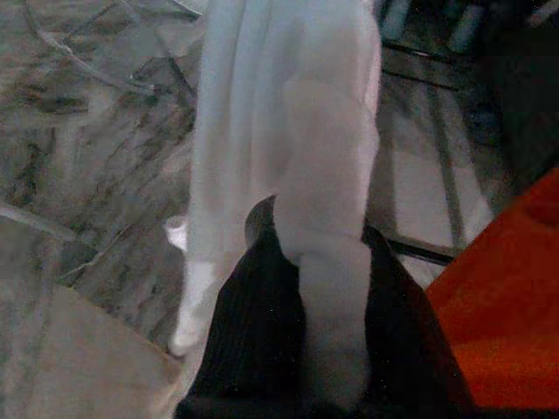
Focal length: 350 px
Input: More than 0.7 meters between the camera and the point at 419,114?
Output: yes
